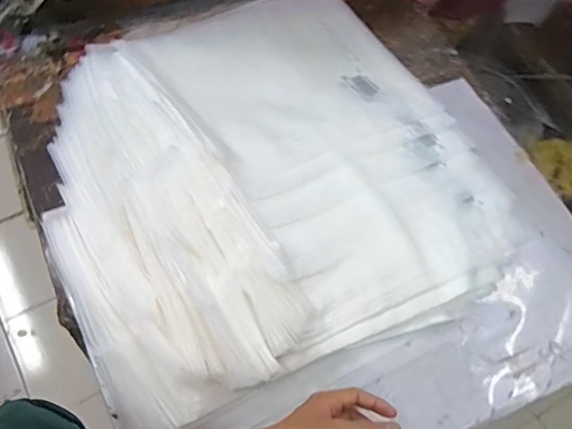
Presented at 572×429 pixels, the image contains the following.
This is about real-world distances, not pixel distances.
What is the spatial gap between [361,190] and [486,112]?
0.270 metres

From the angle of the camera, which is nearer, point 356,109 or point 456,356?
point 456,356

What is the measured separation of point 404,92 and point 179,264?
1.545 ft

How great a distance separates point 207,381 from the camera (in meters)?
0.558

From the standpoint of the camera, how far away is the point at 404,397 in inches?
25.62

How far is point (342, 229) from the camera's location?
705 millimetres

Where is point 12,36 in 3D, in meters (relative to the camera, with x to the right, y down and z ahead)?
(-0.429, -0.282, 0.759)

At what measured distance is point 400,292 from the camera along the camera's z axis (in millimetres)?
690

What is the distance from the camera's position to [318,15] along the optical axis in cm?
93.5

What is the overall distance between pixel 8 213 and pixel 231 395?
121.5 centimetres

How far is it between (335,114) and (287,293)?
1.072ft

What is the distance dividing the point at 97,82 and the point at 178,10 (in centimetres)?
21.3

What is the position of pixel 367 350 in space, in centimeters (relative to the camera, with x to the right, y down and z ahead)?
(9.5, 16.7, 66.0)

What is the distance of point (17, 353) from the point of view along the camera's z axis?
52.27 inches

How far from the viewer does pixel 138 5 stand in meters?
0.835

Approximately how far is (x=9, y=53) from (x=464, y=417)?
82.1 cm

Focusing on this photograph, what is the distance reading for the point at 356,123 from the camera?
0.811m

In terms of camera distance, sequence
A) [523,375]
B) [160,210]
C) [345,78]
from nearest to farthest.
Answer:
[160,210], [523,375], [345,78]

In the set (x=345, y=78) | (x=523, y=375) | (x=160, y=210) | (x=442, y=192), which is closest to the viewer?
(x=160, y=210)

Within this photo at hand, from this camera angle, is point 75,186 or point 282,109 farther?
point 282,109

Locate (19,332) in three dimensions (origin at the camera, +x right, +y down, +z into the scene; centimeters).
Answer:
(-73.5, 32.5, 131.3)

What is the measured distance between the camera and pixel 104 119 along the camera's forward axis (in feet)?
2.291

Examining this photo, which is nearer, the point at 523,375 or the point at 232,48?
the point at 523,375
